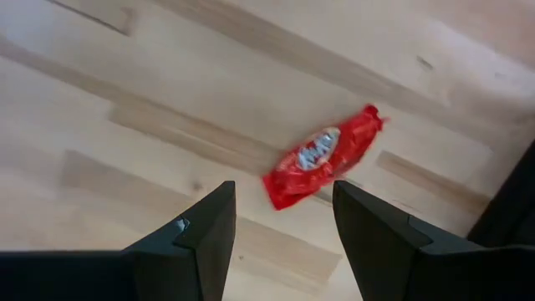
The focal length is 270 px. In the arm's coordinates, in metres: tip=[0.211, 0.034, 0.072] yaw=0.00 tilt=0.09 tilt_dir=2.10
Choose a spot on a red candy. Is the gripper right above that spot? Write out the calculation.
Red candy: pixel (322, 159)
Going straight down, the gripper lands at: (286, 141)
Error right in the picture ~ 0.022 m
Error up in the picture ~ -0.006 m
Picture right, in the arm's axes = (cos(yaw), sin(yaw)) = (cos(0.00), sin(0.00)) = (1.000, 0.000)
Picture up, in the arm's axes = (-sin(yaw), cos(yaw)) = (0.000, 1.000)
Move = error right * picture right + error up * picture up = 0.022 * (1.000, 0.000) + (-0.006) * (0.000, 1.000) = (0.022, -0.006) m
Goal = tip + move = (0.211, 0.034) + (0.022, -0.006) = (0.233, 0.028) m
Length of the move = sqrt(0.022**2 + (-0.006)**2) = 0.023 m
Lined up (within 0.02 m)? 0.023 >= 0.02, so no
